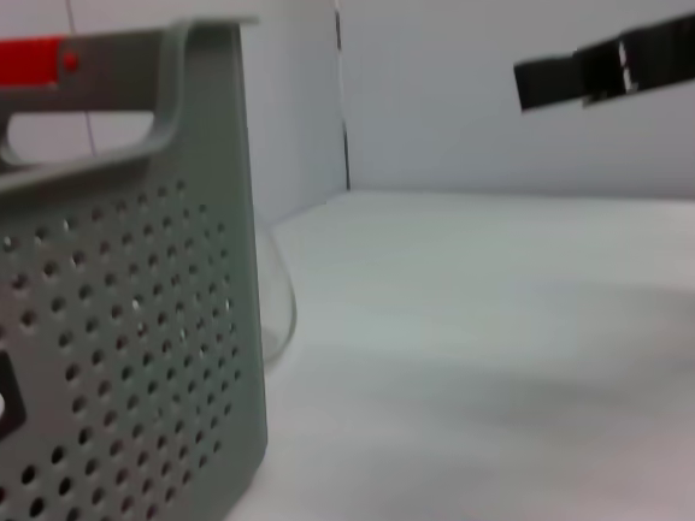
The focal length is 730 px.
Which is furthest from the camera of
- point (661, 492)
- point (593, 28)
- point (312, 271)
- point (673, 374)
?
point (593, 28)

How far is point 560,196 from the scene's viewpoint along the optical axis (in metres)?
0.78

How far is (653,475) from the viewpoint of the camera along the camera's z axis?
31.0cm

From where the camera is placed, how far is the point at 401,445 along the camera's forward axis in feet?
1.13

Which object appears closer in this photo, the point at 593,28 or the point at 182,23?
the point at 182,23

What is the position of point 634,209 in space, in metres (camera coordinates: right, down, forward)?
(0.274, -0.048, 0.711)

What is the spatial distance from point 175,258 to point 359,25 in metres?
0.64

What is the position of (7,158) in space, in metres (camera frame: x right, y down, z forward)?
(-0.176, -0.053, 0.383)

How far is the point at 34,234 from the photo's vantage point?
0.19m

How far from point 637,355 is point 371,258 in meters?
0.26

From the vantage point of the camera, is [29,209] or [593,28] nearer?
[29,209]

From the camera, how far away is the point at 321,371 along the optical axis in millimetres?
424

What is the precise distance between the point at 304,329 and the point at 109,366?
27.1 centimetres

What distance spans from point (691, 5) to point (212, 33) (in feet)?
1.94

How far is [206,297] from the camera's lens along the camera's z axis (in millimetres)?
265

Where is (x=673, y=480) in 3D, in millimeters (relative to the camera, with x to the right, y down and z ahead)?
(134, 91, 306)

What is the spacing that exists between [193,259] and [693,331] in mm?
321

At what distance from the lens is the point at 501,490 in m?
0.31

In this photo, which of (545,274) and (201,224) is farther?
(545,274)

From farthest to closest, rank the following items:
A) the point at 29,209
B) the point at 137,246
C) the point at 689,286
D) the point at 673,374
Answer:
the point at 689,286, the point at 673,374, the point at 137,246, the point at 29,209

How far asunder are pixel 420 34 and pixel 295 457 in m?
0.58

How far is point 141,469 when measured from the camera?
23.7 centimetres

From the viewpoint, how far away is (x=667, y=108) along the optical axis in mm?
724
